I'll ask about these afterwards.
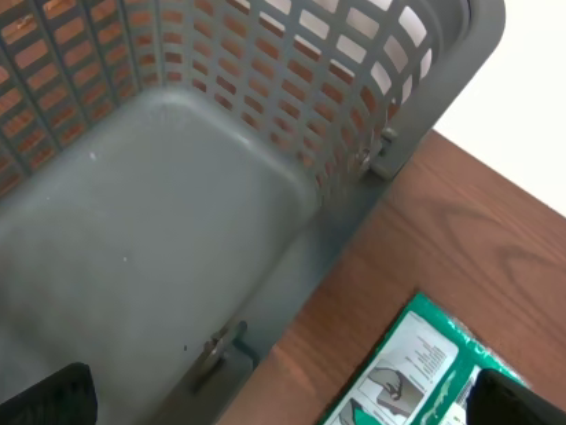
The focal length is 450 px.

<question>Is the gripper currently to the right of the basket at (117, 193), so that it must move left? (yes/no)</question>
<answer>yes</answer>
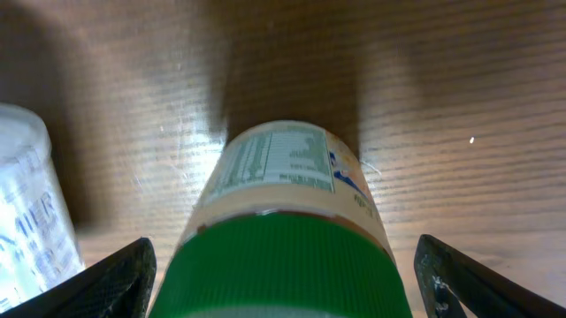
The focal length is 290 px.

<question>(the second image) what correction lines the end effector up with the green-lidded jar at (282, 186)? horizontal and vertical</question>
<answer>right by 0.0 inches and up by 1.2 inches</answer>
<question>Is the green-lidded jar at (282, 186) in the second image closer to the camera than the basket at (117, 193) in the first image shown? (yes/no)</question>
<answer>yes</answer>
